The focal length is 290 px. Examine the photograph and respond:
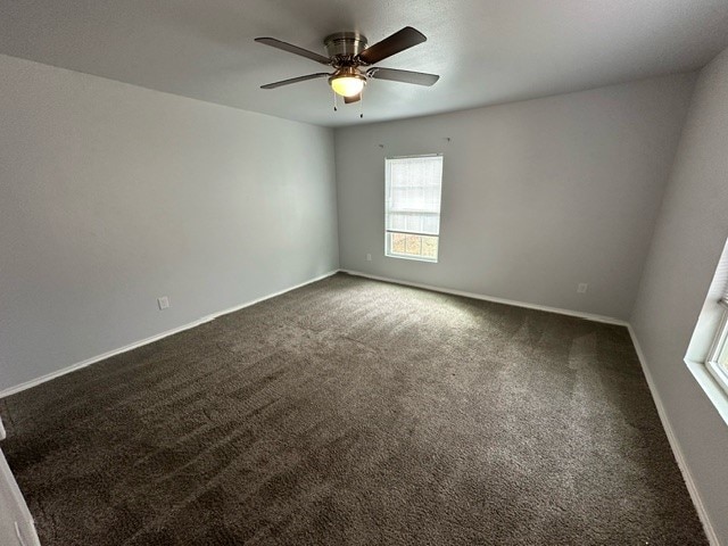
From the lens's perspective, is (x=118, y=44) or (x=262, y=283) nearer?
(x=118, y=44)

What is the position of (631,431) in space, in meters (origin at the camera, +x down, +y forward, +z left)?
(0.99, 1.78, -1.67)

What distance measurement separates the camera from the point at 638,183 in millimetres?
2773

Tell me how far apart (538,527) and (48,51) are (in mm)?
3949

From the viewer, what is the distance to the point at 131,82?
251cm

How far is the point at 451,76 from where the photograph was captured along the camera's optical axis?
2422 millimetres

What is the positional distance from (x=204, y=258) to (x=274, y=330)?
1.20 m

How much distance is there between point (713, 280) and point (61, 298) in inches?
181

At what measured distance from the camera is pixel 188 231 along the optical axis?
10.3 feet

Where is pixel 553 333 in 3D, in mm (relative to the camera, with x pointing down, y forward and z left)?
(634, 2982, -1975)

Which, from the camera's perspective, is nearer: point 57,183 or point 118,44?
point 118,44

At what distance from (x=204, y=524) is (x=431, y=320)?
262 cm

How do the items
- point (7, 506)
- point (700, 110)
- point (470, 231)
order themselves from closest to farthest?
point (7, 506) < point (700, 110) < point (470, 231)

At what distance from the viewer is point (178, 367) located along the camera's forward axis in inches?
99.1

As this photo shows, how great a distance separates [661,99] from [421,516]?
379 cm

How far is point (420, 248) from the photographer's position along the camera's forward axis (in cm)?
442

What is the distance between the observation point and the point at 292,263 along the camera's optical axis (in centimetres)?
446

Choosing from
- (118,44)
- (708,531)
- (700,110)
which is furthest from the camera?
(700,110)

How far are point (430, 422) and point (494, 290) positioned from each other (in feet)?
8.16

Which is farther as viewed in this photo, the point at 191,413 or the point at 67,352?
the point at 67,352

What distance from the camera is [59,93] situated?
219 cm

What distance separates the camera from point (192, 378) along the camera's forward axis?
238 centimetres

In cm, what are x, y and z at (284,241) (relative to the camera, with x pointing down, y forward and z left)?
(-47, 427, 118)
